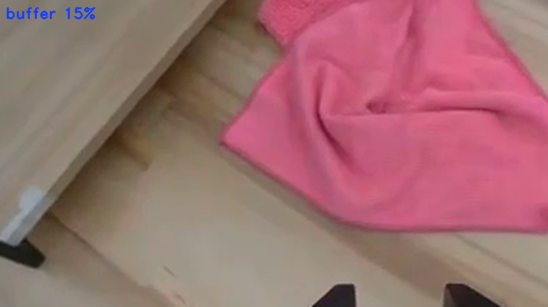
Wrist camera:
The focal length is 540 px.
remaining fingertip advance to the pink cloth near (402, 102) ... 32 cm
